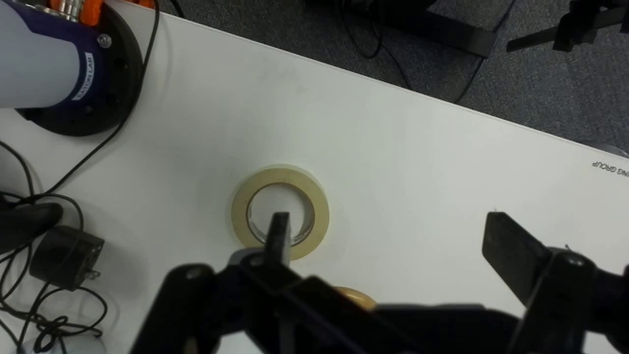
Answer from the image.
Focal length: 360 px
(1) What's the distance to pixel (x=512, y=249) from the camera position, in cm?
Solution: 13.6cm or so.
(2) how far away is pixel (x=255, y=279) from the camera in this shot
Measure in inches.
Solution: It's roughly 4.2in from the lens.
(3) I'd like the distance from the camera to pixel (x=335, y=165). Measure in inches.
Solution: Its depth is about 17.1in.
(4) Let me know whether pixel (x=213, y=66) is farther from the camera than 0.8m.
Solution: Nope
